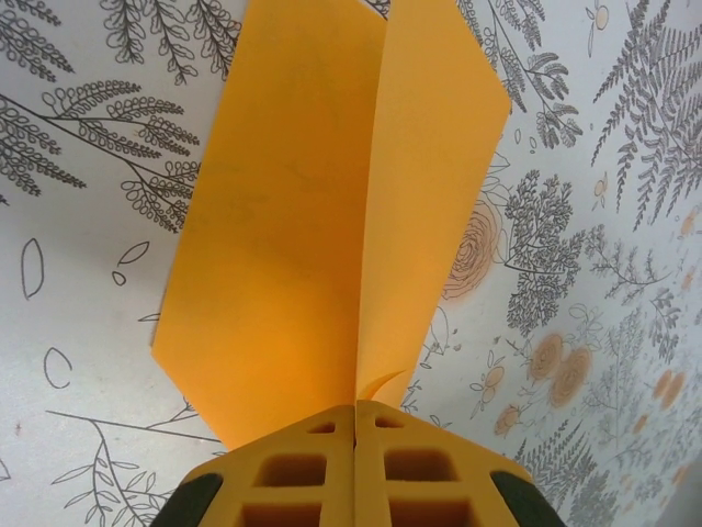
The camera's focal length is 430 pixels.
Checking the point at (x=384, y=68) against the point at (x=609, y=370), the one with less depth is the point at (x=384, y=68).
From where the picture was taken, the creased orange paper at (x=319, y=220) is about 0.12 m away.
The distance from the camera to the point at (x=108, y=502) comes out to 0.12 m.
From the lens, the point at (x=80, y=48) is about 0.08 m away.
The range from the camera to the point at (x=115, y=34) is 0.08 m.
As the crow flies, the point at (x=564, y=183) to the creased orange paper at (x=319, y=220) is 0.12 m.
